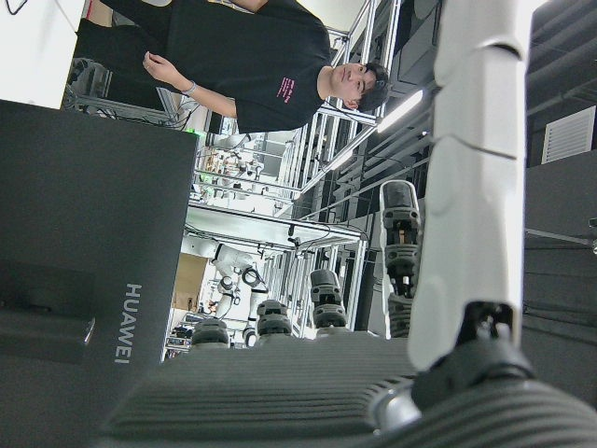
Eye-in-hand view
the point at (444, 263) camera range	73 mm
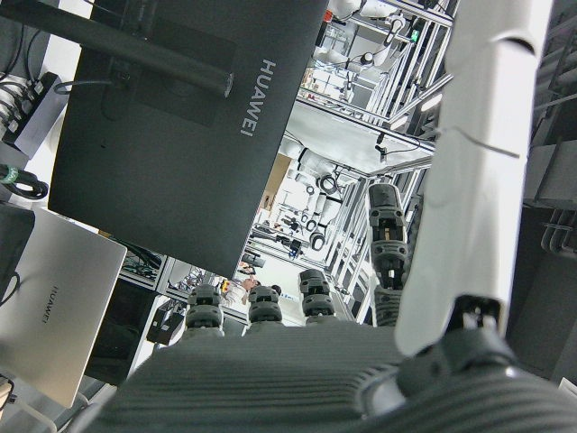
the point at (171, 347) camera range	91 mm
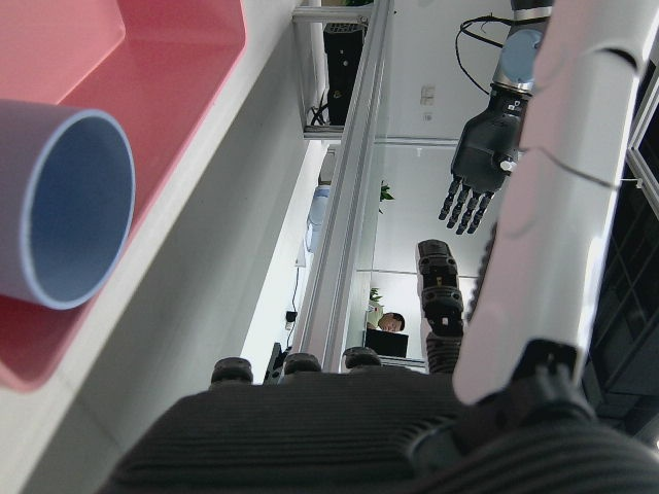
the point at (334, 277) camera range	433 mm
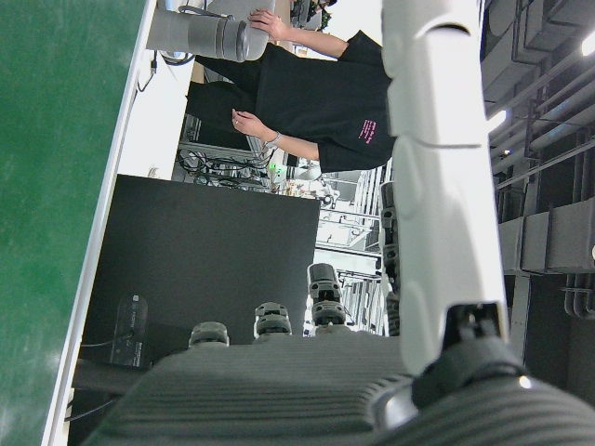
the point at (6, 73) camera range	150 mm
